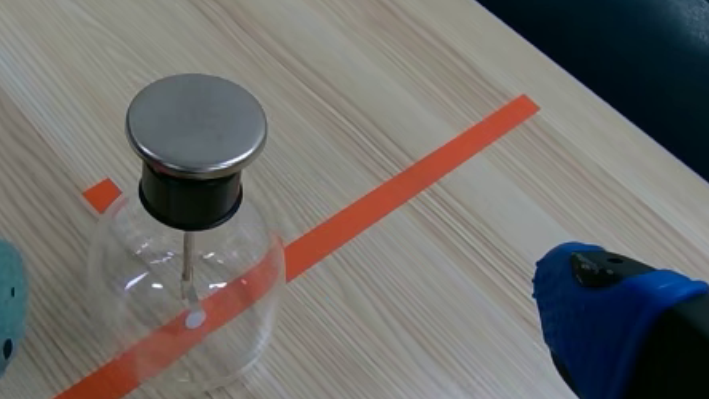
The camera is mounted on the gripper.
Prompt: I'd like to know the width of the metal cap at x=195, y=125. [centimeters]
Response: Best guess: 5 cm.

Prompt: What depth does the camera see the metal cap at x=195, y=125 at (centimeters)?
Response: The metal cap at x=195, y=125 sits about 22 cm away.

